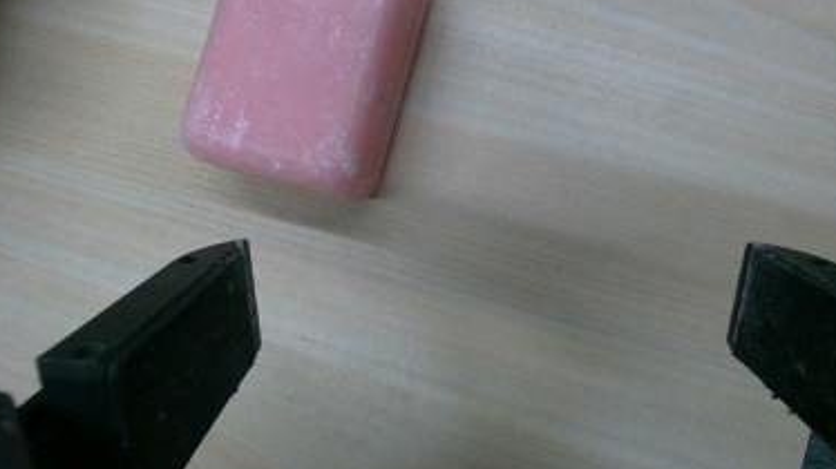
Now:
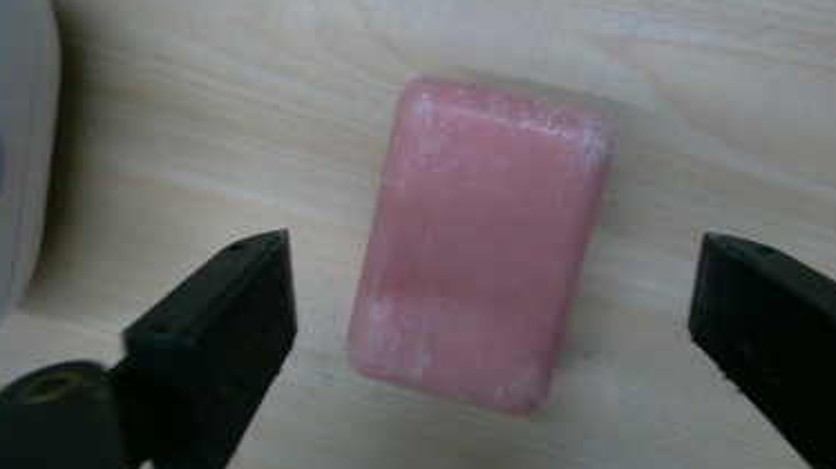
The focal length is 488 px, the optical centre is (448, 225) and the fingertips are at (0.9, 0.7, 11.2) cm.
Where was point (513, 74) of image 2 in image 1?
out of view
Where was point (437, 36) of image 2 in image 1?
out of view
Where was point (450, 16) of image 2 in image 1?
out of view
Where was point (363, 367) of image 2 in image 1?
[190, 140]
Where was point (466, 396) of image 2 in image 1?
[279, 163]
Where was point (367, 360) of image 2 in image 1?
[194, 130]
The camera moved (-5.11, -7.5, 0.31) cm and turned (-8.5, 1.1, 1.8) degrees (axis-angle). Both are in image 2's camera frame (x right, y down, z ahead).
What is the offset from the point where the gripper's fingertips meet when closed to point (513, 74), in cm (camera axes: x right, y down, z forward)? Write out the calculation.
Match in image 1: out of view, so can't triangulate
Estimated depth ~ 13.9 cm
Right of the camera = (x - centre x) * depth / focal length = (513 - 448) * 13.9 / 488 = 1.9 cm
Down from the camera = (y - centre y) * depth / focal length = (74 - 225) * 13.9 / 488 = -4.3 cm
Offset = (right, down, depth) - fingertips = (1.9, -4.3, 13.9) - (0.9, 0.7, 11.2) = (1.0, -5.0, 2.7) cm
Is that point where the fingertips would close? no
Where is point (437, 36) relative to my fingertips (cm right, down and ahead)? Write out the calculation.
Match in image 1: out of view, so can't triangulate
Estimated depth ~ 14.1 cm
Right of the camera = (x - centre x) * depth / focal length = (437 - 448) * 14.1 / 488 = -0.3 cm
Down from the camera = (y - centre y) * depth / focal length = (36 - 225) * 14.1 / 488 = -5.5 cm
Offset = (right, down, depth) - fingertips = (-0.3, -5.5, 14.1) - (0.9, 0.7, 11.2) = (-1.2, -6.2, 2.9) cm
Is that point where the fingertips would close? no
